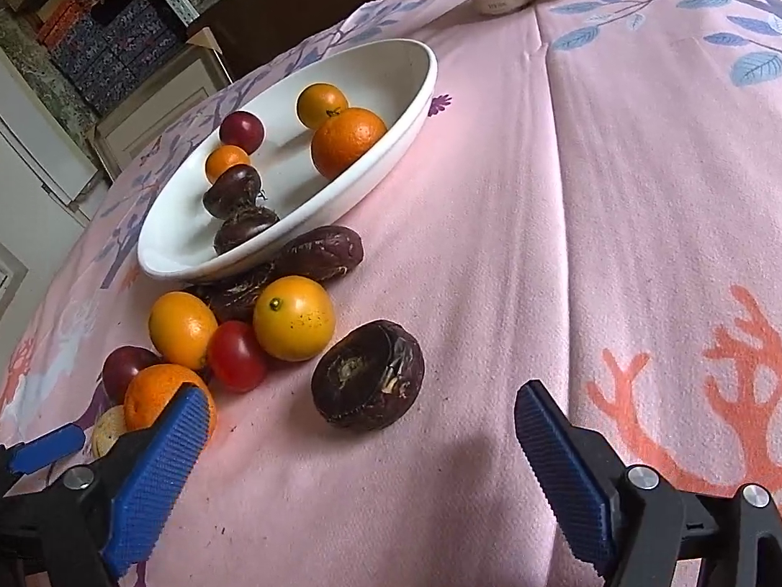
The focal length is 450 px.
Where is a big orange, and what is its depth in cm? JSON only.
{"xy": [351, 133], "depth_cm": 22.6}
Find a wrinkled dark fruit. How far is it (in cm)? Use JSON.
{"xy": [366, 380], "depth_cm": 14.7}
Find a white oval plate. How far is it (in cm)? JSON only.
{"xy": [390, 78], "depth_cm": 32.0}
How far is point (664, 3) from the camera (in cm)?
21.1
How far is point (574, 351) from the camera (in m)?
0.129
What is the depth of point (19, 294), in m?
1.086
